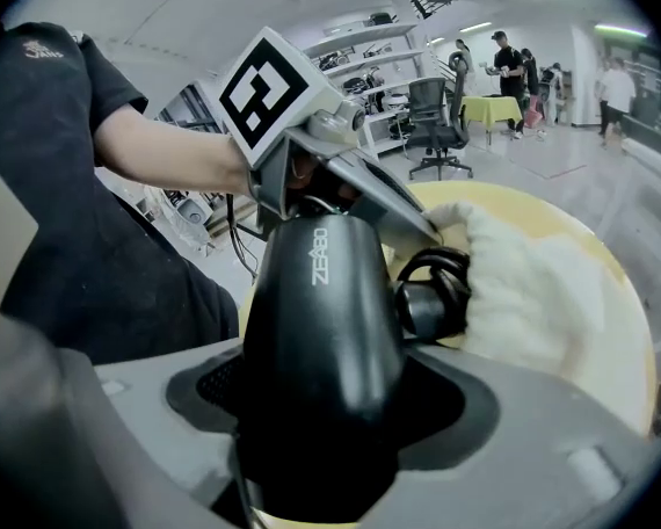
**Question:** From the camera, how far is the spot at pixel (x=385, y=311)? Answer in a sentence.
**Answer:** Looking through the camera, the spot at pixel (x=385, y=311) is about 97 millimetres away.

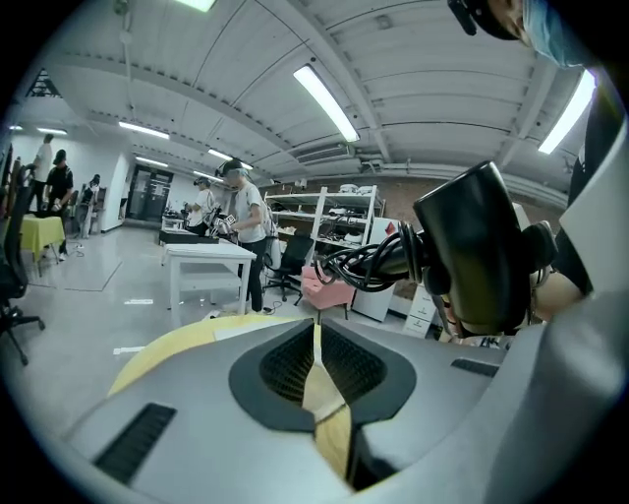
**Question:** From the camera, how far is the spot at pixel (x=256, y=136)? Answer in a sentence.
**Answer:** Looking through the camera, the spot at pixel (x=256, y=136) is about 2890 millimetres away.

